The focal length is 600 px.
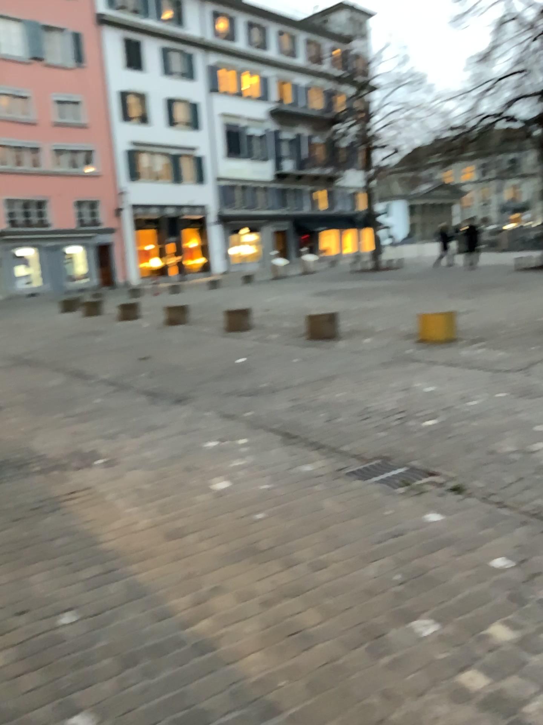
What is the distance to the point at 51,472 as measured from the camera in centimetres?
412

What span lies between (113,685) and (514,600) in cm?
153

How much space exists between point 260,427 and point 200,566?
2197 mm

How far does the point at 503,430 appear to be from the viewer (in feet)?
14.7

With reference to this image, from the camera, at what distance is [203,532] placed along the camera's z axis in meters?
3.15

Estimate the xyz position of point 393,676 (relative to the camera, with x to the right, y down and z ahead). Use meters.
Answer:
(0.40, 1.05, 1.98)

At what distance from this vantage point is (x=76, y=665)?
213cm

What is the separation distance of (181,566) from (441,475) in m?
1.78

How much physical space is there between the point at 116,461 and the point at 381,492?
1.90 metres

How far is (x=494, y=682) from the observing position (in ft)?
6.34

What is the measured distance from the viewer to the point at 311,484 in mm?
3771

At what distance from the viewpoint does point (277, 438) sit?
4.72 m

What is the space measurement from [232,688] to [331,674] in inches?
13.0

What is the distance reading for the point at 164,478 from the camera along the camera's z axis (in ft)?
13.0

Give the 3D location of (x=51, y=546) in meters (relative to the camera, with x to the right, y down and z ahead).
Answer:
(-1.11, 0.97, 3.07)

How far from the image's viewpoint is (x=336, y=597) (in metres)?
2.47

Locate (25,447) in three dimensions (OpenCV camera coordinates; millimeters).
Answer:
(-1884, 714, 4656)
